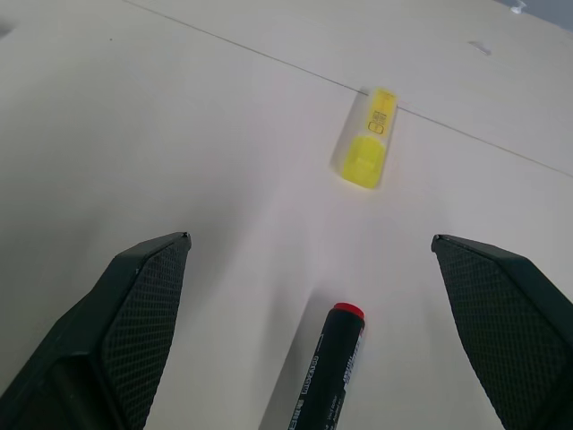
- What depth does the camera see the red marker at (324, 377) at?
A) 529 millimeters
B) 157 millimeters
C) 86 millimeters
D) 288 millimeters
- B
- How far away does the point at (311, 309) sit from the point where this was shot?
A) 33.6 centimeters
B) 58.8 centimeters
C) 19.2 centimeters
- C
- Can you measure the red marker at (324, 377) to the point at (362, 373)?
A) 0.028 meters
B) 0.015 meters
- A
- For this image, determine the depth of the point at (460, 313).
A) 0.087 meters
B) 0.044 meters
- A
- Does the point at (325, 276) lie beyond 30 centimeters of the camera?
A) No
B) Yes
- A
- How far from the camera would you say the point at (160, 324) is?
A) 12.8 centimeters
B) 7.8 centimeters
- B
